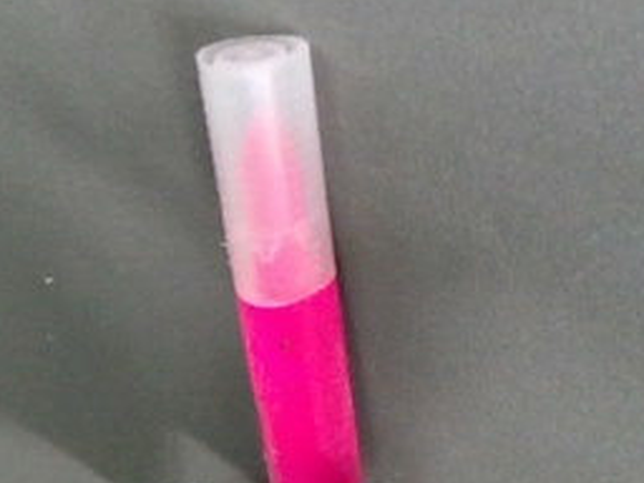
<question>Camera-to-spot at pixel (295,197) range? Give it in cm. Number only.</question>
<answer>13.0</answer>
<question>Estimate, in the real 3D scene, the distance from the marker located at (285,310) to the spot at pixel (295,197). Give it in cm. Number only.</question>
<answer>1.7</answer>
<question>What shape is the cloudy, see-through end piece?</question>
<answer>It is a tube shape with a round, flat-looking end.</answer>
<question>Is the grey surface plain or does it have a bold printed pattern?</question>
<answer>The grey surface is plain, with no bold printed pattern.</answer>
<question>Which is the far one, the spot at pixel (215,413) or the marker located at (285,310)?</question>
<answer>spot at pixel (215,413)</answer>
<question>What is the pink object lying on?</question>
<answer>A grey surface</answer>
